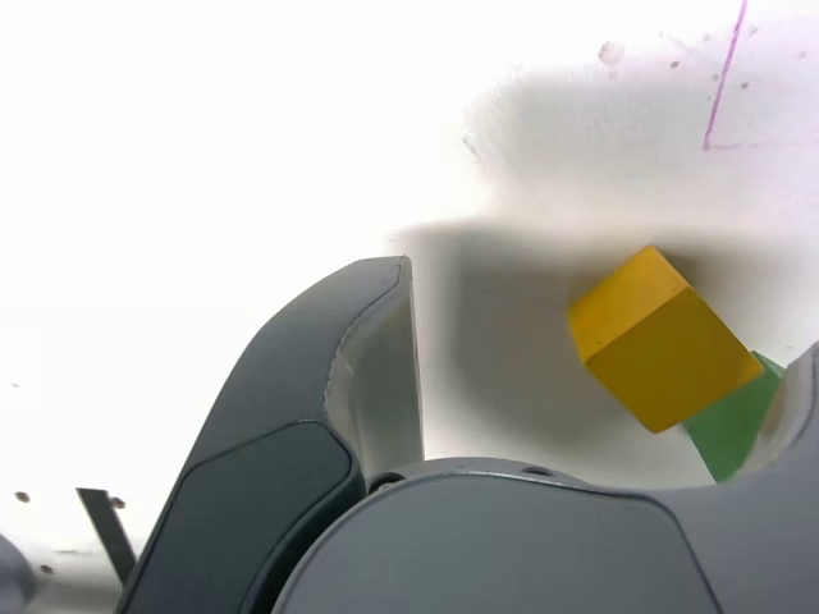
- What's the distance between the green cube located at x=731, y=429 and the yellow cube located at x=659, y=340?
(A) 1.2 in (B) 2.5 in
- B
